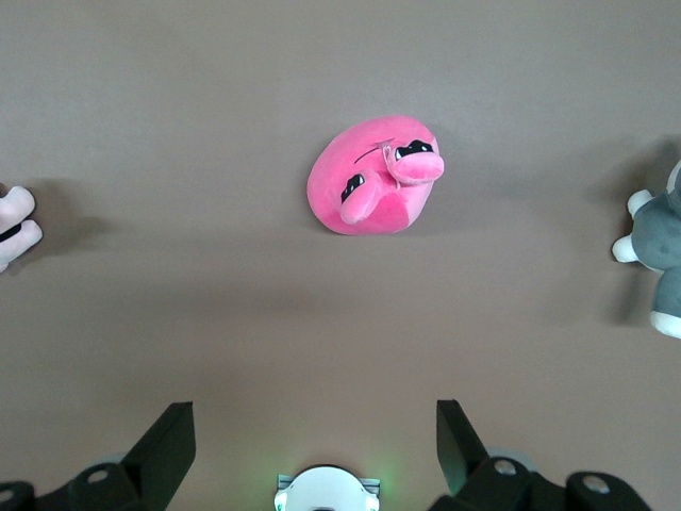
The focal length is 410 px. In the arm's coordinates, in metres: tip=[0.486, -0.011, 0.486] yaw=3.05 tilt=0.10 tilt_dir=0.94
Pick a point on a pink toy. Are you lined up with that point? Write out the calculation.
Pink toy: at (369, 183)
Spot straight below the gripper: (348, 232)
Gap right in the image: about 0.028 m
Gap up in the image: about 0.081 m
Image right, in the arm's axes = (cos(yaw), sin(yaw)) = (cos(3.05), sin(3.05)) = (-0.996, 0.091)
Image up, in the arm's axes = (-sin(yaw), cos(yaw)) = (-0.091, -0.996)
Move = gap right * image right + gap up * image up = 0.028 * (-0.996, 0.091) + 0.081 * (-0.091, -0.996) = (-0.035, -0.078) m
Goal = tip + move = (0.486, -0.011) + (-0.035, -0.078) = (0.451, -0.089) m
Length of the move = sqrt((-0.035)^2 + (-0.078)^2) = 0.085 m
Lined up (within 0.02 m)? 0.085 >= 0.02, so no
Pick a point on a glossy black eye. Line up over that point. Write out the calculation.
Glossy black eye: at (417, 146)
Spot straight below the gripper: (348, 232)
Gap right in the image: about 0.078 m
Gap up in the image: about 0.120 m
Image right, in the arm's axes = (cos(yaw), sin(yaw)) = (cos(3.05), sin(3.05)) = (-0.996, 0.091)
Image up, in the arm's axes = (-sin(yaw), cos(yaw)) = (-0.091, -0.996)
Move = gap right * image right + gap up * image up = 0.078 * (-0.996, 0.091) + 0.120 * (-0.091, -0.996) = (-0.089, -0.112) m
Goal = tip + move = (0.486, -0.011) + (-0.089, -0.112) = (0.397, -0.123) m
Length of the move = sqrt((-0.089)^2 + (-0.112)^2) = 0.143 m
Lined up already (within 0.02 m)? 0.143 >= 0.02, so no
